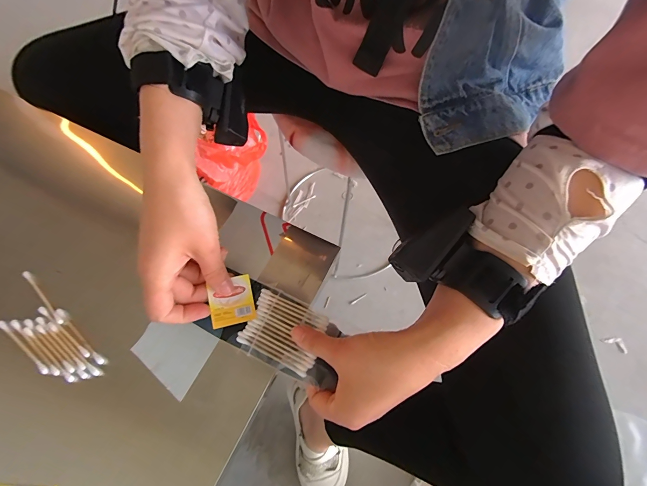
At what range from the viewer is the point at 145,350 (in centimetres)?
28.1

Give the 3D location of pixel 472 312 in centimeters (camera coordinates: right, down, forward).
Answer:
(10.1, 4.7, 21.1)

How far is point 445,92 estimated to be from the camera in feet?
0.956

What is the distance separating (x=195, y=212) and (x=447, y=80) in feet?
0.824

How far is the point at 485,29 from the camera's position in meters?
0.242

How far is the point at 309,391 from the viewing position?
0.279 meters

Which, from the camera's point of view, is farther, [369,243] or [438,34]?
[369,243]

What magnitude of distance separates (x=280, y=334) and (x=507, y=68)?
1.070 feet

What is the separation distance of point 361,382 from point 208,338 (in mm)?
148

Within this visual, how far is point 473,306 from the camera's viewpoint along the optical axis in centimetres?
21.2

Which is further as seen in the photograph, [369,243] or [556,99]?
[369,243]

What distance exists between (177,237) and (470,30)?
276mm

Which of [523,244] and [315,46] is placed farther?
[315,46]

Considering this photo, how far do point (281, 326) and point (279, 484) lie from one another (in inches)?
20.22

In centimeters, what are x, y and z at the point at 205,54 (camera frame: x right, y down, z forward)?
(-9.0, -14.3, 23.8)

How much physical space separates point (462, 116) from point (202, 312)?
0.977 feet

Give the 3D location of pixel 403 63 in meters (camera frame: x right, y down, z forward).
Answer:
(0.074, -0.164, 0.286)

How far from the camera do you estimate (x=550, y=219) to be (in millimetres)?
209

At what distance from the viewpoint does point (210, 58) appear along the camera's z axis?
243 millimetres

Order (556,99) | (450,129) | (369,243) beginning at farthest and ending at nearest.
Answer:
(369,243) → (450,129) → (556,99)

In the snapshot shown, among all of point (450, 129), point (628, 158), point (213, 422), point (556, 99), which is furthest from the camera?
point (450, 129)

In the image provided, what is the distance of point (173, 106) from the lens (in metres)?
0.234

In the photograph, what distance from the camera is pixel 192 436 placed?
10.01 inches
